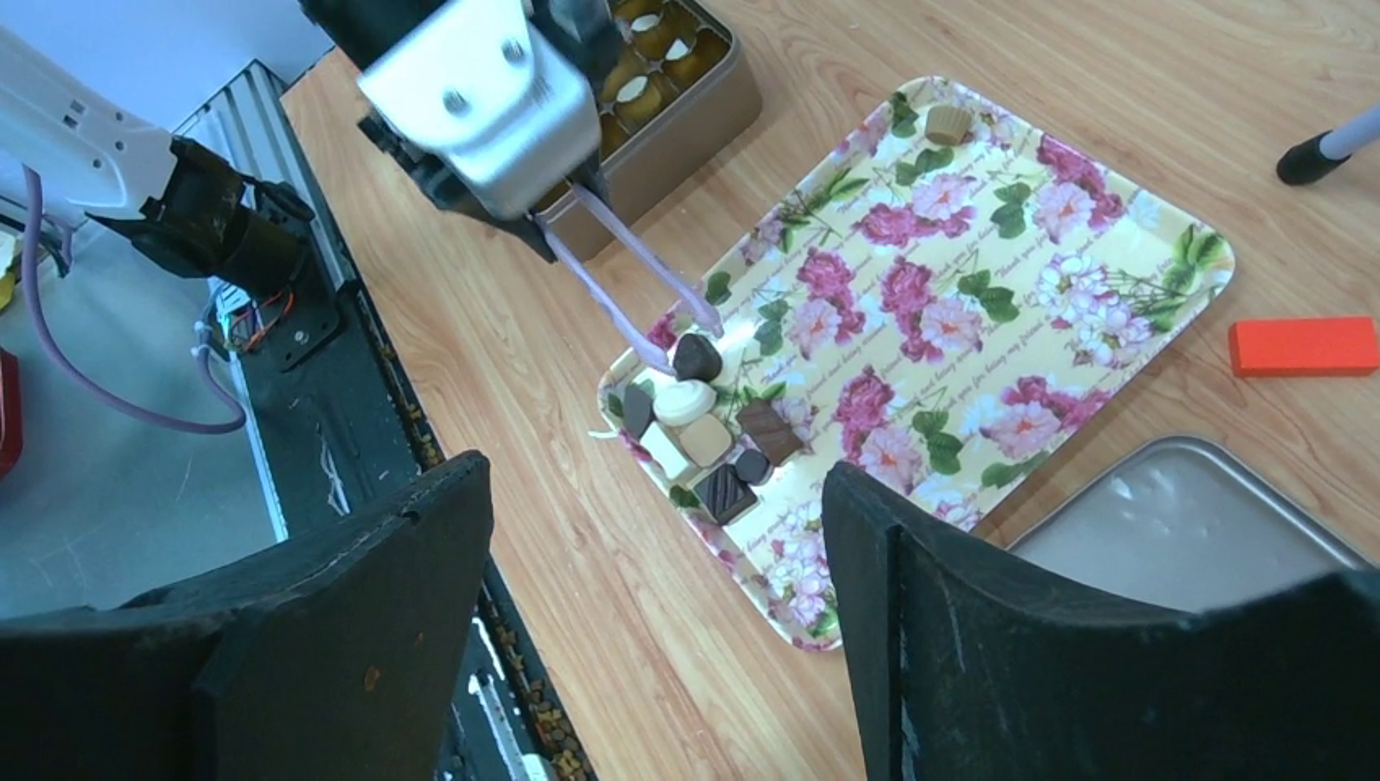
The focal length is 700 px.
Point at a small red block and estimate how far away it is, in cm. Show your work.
Pixel: (1315, 345)
Edges: (1303, 319), (1305, 376)
Size in pixels = √((1305 − 1303)² + (376 − 319)²) = 57 px
Physical size ≈ 2.7 cm
Depth = focal length × physical size ÷ size in pixels = 700 × 2.7 ÷ 57 = 33.2 cm
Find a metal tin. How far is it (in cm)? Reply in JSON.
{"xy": [1180, 536], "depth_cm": 31.8}
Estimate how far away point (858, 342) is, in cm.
40.1
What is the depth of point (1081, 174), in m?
0.38
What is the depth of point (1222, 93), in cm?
37.7
